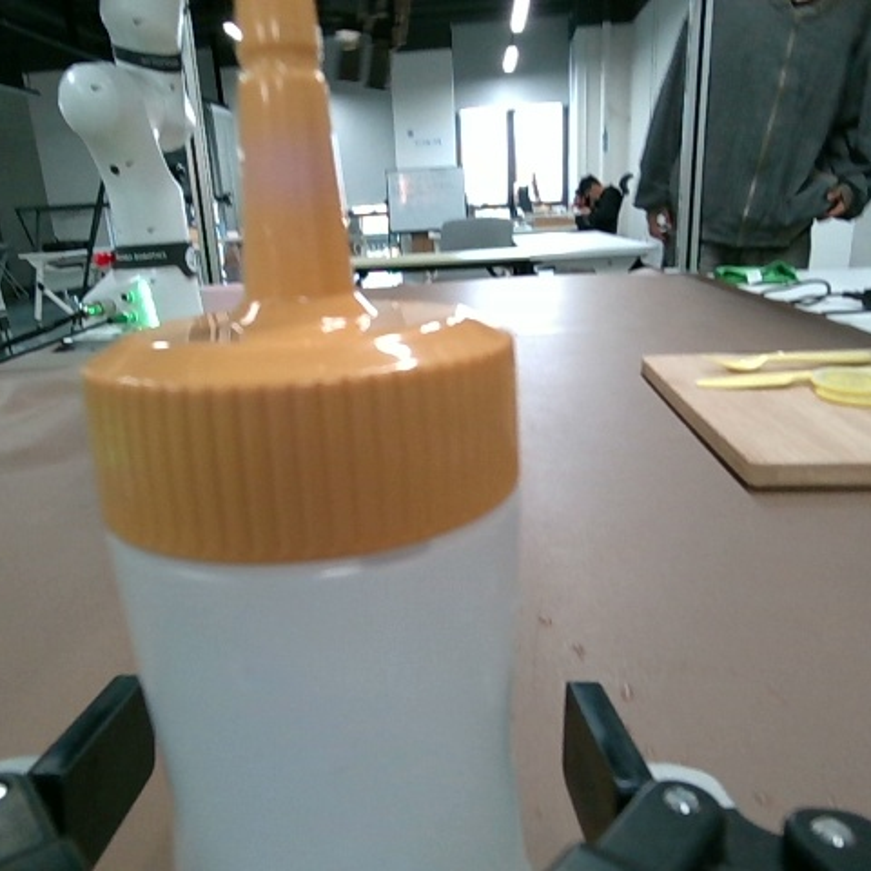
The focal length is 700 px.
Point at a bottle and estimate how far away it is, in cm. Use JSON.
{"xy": [307, 476], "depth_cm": 6.9}
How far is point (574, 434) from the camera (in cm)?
54.9
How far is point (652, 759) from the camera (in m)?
0.23
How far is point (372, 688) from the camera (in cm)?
8.7
